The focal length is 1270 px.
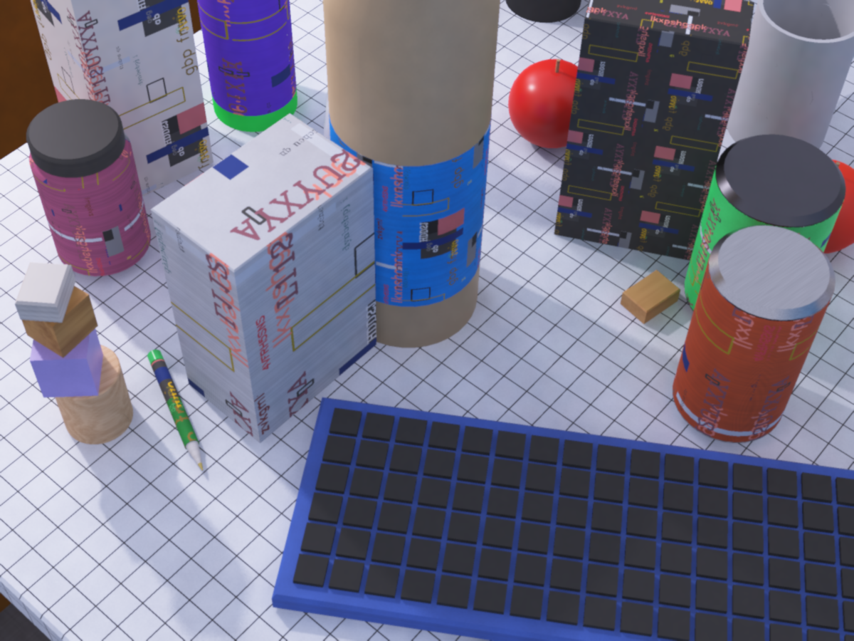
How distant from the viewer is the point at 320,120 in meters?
0.91

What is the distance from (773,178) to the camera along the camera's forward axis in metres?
0.72

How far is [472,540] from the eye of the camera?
67.9 cm

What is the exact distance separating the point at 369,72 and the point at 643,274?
11.02 inches

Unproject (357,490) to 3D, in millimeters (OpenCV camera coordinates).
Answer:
(-38, 93, 697)

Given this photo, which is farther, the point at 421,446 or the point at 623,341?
the point at 623,341

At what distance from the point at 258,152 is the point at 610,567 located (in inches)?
11.27

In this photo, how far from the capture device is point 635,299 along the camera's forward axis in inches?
31.16

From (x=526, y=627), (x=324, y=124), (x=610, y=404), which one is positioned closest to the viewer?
(x=526, y=627)

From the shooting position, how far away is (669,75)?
28.29 inches

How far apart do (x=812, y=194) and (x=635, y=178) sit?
0.11 m

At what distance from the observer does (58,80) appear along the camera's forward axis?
0.82m

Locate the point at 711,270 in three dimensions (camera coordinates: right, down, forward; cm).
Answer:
(14.9, -2.6, 66.7)

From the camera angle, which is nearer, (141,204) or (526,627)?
(526,627)

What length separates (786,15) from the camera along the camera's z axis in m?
0.87

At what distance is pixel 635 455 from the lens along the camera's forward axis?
71.5cm

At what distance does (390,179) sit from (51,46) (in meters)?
0.27

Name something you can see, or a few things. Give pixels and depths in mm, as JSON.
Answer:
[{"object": "keyboard", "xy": [562, 534], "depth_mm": 682}, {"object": "block", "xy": [45, 292], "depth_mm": 645}]
